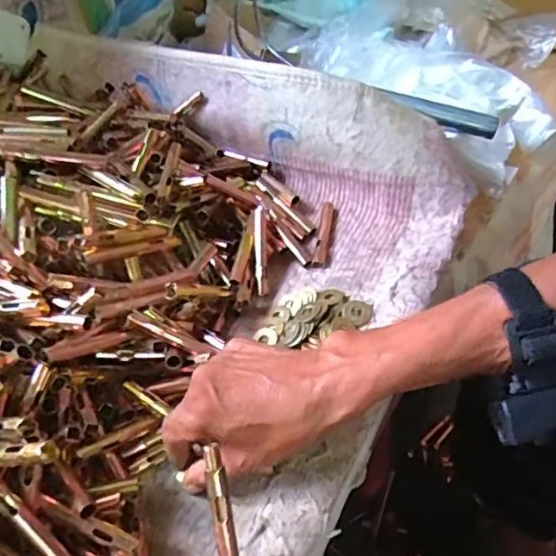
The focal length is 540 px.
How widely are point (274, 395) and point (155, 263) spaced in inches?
8.58

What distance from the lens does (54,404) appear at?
15.35 inches

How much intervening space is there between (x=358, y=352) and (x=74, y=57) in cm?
54.8

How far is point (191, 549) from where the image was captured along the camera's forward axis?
1.201 ft

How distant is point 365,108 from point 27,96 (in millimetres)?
335

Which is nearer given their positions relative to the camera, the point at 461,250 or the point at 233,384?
the point at 233,384

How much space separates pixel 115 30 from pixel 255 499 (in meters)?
0.75

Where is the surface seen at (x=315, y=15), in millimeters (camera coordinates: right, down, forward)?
(53, -371, 772)

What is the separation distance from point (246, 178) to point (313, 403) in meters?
0.33

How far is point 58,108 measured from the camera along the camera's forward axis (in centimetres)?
57.2

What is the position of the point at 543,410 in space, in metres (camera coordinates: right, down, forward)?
(0.170, 0.085, 0.334)

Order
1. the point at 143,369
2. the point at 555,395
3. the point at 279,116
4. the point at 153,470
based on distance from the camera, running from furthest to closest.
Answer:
the point at 279,116 > the point at 143,369 > the point at 153,470 > the point at 555,395

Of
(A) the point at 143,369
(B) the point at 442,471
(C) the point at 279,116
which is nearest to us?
(A) the point at 143,369

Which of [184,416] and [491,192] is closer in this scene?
[184,416]

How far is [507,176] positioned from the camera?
62.0 cm

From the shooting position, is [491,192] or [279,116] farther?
[491,192]

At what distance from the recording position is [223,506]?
30.3 cm

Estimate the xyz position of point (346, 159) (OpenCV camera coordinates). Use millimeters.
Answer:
(70, -120, 545)

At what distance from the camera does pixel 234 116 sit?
1.909 feet

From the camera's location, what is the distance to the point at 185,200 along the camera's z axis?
530mm

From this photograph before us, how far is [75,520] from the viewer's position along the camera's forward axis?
34.8 centimetres

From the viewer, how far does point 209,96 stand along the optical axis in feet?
1.96

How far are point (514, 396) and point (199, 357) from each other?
0.760 feet
